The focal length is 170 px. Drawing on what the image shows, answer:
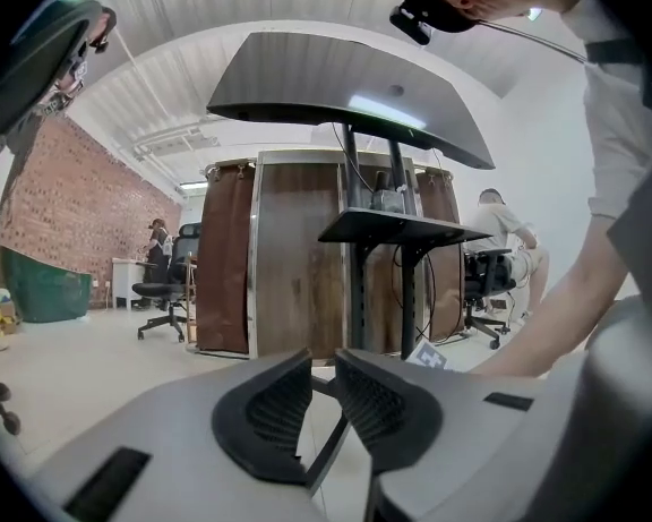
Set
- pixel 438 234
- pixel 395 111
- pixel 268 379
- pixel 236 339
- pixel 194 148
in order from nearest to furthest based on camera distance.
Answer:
pixel 268 379 → pixel 438 234 → pixel 395 111 → pixel 236 339 → pixel 194 148

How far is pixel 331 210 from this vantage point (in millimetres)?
707

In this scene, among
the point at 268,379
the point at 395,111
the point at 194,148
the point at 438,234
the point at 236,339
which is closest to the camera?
the point at 268,379

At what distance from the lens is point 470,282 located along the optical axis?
3.265 ft

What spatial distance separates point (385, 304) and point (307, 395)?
643 mm

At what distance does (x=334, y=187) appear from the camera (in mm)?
721

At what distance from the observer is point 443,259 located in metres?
0.746

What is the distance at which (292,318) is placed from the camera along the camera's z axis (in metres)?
0.643

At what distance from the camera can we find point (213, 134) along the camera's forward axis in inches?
76.72

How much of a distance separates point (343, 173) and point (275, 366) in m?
0.807

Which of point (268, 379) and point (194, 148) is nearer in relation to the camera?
point (268, 379)

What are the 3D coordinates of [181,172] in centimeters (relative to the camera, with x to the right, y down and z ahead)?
(-294.8, -181.0, 262.9)

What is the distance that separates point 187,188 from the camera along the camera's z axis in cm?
298.3

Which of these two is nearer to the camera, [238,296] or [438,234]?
[438,234]

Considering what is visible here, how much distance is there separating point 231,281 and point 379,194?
66.3 centimetres

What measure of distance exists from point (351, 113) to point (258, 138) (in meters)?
2.519

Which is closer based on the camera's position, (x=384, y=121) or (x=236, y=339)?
(x=384, y=121)

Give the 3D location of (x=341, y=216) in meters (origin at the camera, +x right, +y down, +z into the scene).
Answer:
(0.026, -0.077, 0.288)

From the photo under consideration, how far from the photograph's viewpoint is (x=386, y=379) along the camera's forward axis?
0.216 feet

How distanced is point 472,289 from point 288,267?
48.92 inches

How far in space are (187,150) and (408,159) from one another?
340.6cm

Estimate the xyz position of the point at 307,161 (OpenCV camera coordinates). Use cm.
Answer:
(-8.7, -46.6, 72.7)

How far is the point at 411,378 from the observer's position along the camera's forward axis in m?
0.060
